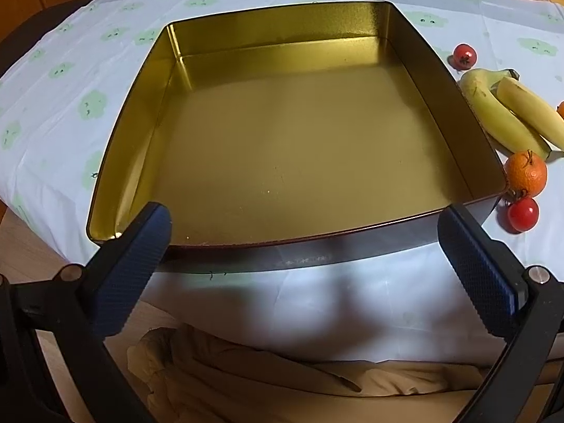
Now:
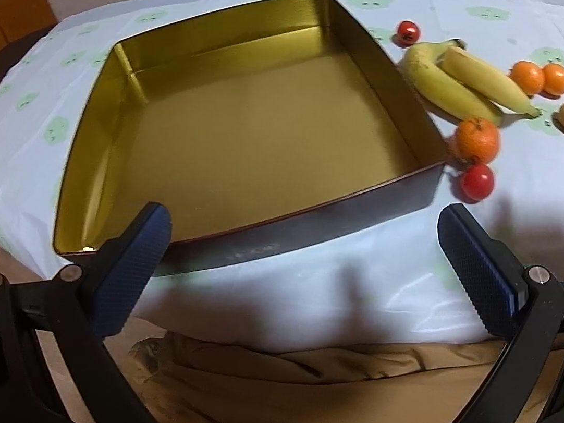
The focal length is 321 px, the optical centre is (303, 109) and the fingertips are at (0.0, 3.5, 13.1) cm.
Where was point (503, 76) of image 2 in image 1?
[554, 113]
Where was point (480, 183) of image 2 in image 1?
[525, 215]
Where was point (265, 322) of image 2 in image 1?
[305, 332]
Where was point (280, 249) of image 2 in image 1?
[330, 259]
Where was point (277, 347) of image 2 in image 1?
[312, 357]
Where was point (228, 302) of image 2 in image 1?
[268, 308]
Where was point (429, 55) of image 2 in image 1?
[485, 82]
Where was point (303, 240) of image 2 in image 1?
[353, 253]
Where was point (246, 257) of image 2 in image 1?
[295, 265]
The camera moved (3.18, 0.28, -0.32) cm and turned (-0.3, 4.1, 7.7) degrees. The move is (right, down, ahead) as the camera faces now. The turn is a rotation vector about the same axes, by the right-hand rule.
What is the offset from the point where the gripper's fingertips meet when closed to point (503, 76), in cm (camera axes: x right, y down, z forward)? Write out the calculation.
Match in image 1: (554, 113)
Lens distortion: too large to triangulate
Depth by eye ≈ 23.2 cm
Right of the camera ≈ 16.9 cm
Down from the camera ≈ -2.8 cm
From the fingertips = (right, down, depth) - fingertips = (16.9, -2.8, 23.2) - (0.0, 3.5, 13.1) = (16.9, -6.3, 10.1) cm
Between the fingers? no
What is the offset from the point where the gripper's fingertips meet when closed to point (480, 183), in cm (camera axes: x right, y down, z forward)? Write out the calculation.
Match in image 1: (525, 215)
Lens distortion: too large to triangulate
Depth by eye ≈ 19.4 cm
Right of the camera ≈ 12.2 cm
Down from the camera ≈ 5.1 cm
From the fingertips = (right, down, depth) - fingertips = (12.2, 5.1, 19.4) - (0.0, 3.5, 13.1) = (12.2, 1.6, 6.3) cm
Between the fingers? no
